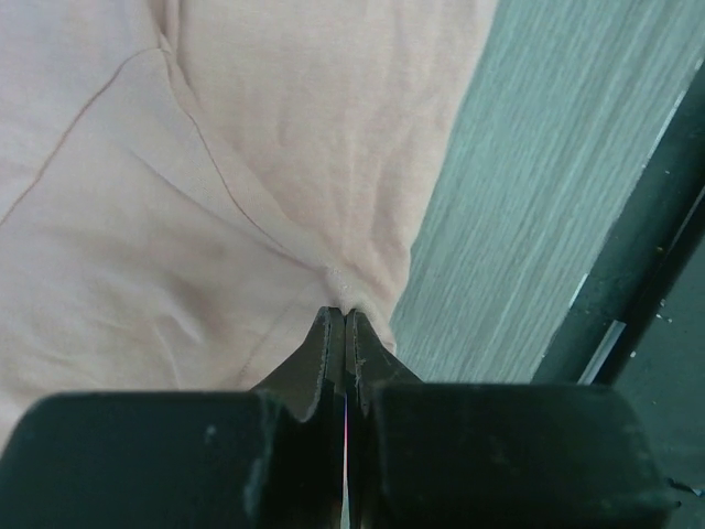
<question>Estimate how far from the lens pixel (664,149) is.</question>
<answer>7.8in</answer>
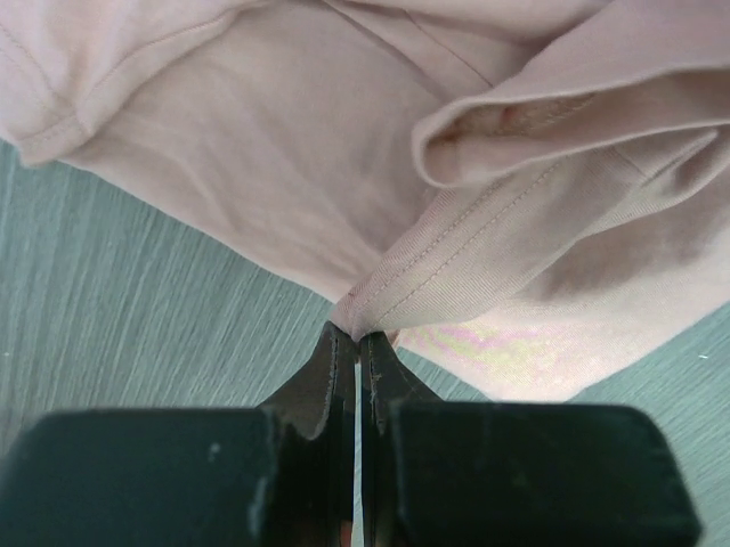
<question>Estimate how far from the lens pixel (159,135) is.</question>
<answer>6.9in</answer>
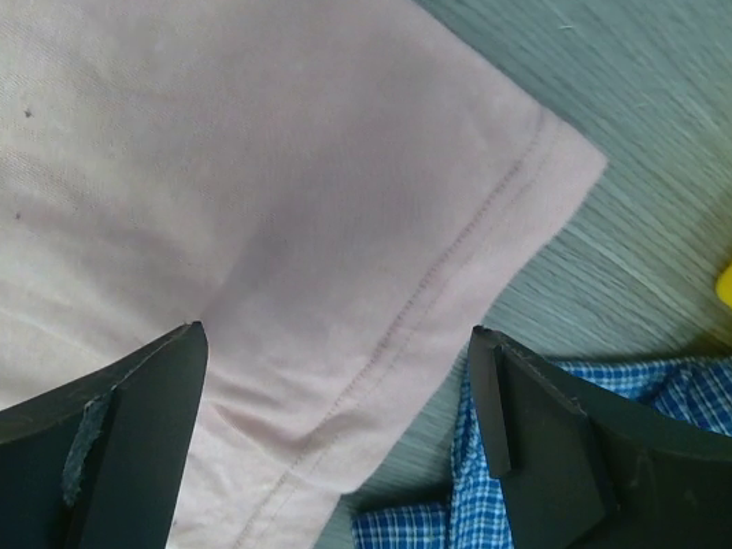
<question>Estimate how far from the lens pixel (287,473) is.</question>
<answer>7.9in</answer>
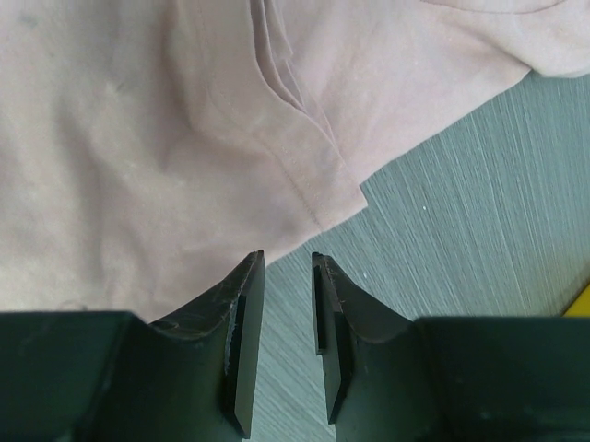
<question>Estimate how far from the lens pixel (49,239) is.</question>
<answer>5.4in</answer>
